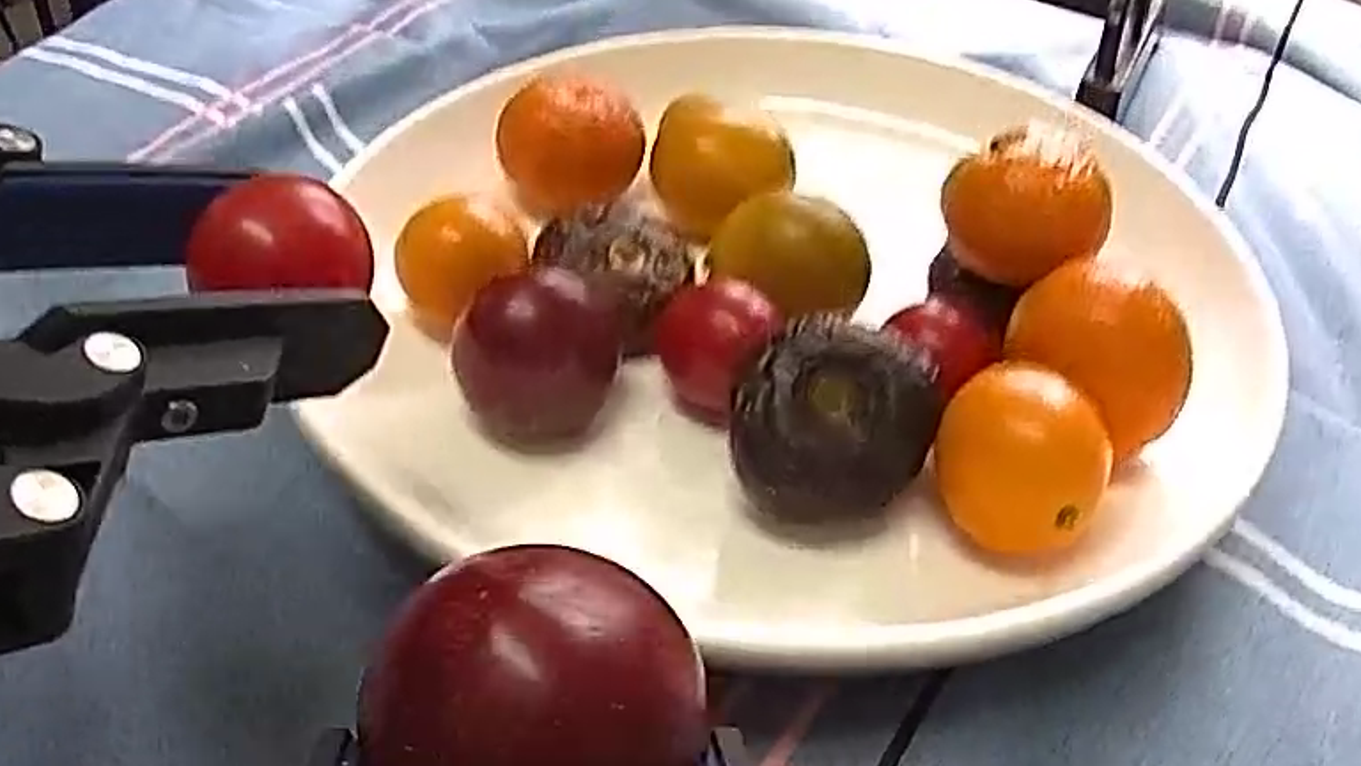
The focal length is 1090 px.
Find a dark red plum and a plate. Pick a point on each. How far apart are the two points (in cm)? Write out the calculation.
Dark red plum: at (532, 724), depth ≈ 10.4 cm
Plate: at (1220, 414), depth ≈ 21.7 cm
Gap across the image ≈ 16.4 cm
Depth gap = 21.7 − 10.4 = 11.3 cm
Total distance = √(gap across the image² + depth gap²) = √(16.4² + 11.3²) = 19.9 cm
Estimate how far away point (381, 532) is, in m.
0.247
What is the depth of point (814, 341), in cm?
21.9
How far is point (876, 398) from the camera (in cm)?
21.3
